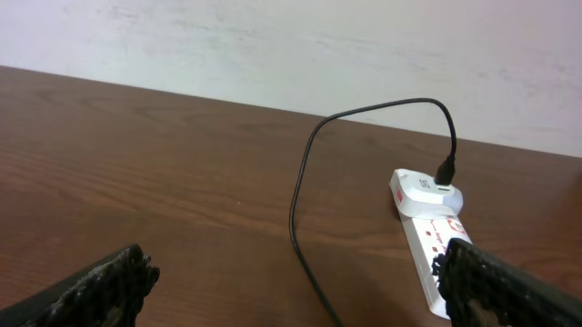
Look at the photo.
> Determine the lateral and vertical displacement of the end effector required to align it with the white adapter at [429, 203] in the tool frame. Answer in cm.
Right: 15.7 cm and down: 10.7 cm
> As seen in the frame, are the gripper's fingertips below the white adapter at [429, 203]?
Yes
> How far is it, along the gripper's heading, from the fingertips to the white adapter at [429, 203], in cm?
20.9 cm
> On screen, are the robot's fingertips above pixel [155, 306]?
Yes
